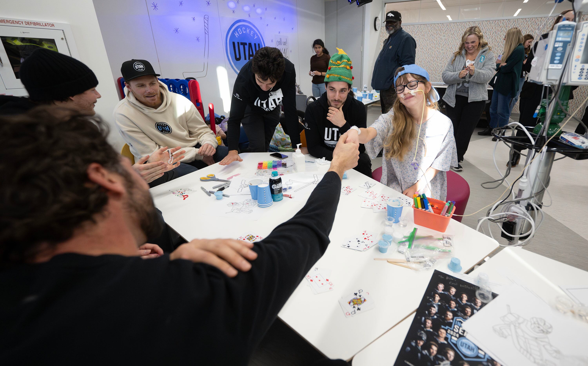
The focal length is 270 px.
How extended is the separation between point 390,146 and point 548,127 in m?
0.84

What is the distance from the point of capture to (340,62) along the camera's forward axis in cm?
223

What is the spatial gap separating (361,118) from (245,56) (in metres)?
3.75

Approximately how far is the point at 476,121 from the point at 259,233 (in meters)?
3.57

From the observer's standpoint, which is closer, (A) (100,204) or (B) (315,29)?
(A) (100,204)

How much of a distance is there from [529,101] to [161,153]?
5.28 meters

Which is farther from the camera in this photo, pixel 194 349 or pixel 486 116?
pixel 486 116

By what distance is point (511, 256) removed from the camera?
102 centimetres

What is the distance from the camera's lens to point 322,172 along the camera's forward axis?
6.35 ft

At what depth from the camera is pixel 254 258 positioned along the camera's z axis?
61cm

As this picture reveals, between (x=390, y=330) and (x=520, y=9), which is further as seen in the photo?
(x=520, y=9)

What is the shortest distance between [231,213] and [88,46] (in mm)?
2194

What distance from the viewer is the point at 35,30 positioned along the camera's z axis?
206cm

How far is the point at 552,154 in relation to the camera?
4.68ft

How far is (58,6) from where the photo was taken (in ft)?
7.09

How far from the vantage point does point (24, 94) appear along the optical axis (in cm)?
216

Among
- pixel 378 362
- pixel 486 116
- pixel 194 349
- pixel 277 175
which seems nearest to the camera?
pixel 194 349

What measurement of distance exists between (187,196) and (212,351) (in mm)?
1328

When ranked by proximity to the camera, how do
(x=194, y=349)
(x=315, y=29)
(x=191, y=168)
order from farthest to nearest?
(x=315, y=29) → (x=191, y=168) → (x=194, y=349)

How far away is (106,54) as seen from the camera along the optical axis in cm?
280

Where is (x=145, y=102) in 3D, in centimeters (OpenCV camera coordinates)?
(-133, -71, 239)

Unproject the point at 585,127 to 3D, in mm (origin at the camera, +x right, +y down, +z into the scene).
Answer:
(1451, -277, 1336)

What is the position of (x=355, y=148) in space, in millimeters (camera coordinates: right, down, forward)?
(260, -148, 1135)
